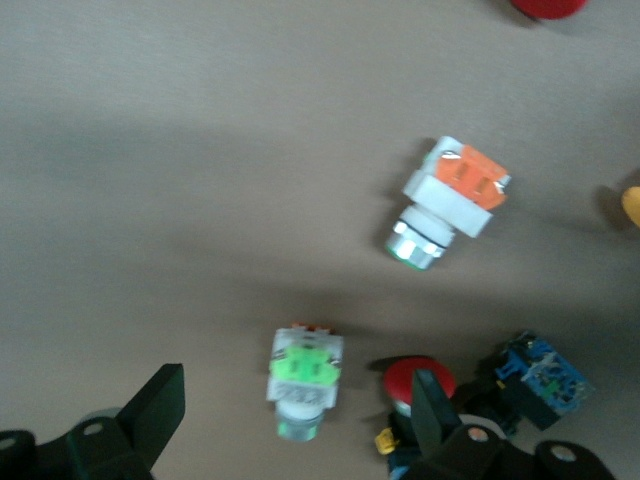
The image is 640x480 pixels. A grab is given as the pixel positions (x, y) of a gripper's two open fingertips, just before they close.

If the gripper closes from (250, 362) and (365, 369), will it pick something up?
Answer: Yes

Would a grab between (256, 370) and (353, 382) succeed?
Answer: Yes

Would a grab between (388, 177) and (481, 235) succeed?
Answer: Yes

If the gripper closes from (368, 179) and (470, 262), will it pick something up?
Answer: Yes

